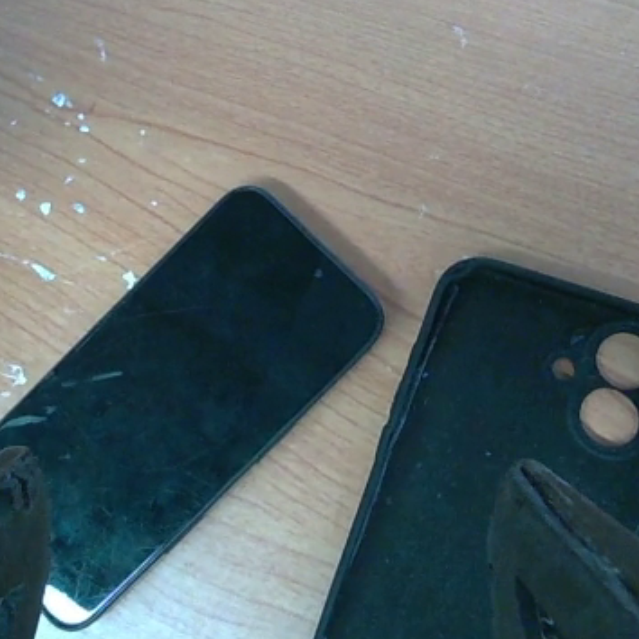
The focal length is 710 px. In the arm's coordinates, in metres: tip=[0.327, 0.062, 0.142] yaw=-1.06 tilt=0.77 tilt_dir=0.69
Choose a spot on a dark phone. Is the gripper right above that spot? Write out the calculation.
Dark phone: at (204, 363)
Spot straight below the gripper: (352, 457)
Error right in the image: about -0.046 m
Error up in the image: about 0.030 m
Image right, in the arm's axes = (cos(yaw), sin(yaw)) = (cos(-1.06), sin(-1.06)) = (0.489, -0.872)
Image up, in the arm's axes = (-sin(yaw), cos(yaw)) = (0.872, 0.489)
Move = error right * image right + error up * image up = -0.046 * (0.489, -0.872) + 0.030 * (0.872, 0.489) = (0.004, 0.055) m
Target = tip + move = (0.327, 0.062) + (0.004, 0.055) = (0.331, 0.117) m
Length of the move = sqrt(0.004^2 + 0.055^2) = 0.055 m
Lined up (within 0.02 m)? 0.055 >= 0.02, so no
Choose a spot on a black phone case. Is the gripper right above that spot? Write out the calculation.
Black phone case: at (502, 322)
Spot straight below the gripper: (352, 457)
Error right in the image: about 0.048 m
Error up in the image: about 0.039 m
Image right, in the arm's axes = (cos(yaw), sin(yaw)) = (cos(-1.06), sin(-1.06)) = (0.489, -0.872)
Image up, in the arm's axes = (-sin(yaw), cos(yaw)) = (0.872, 0.489)
Move = error right * image right + error up * image up = 0.048 * (0.489, -0.872) + 0.039 * (0.872, 0.489) = (0.057, -0.023) m
Target = tip + move = (0.327, 0.062) + (0.057, -0.023) = (0.384, 0.039) m
Length of the move = sqrt(0.057^2 + (-0.023)^2) = 0.061 m
Lined up (within 0.02 m)? 0.061 >= 0.02, so no
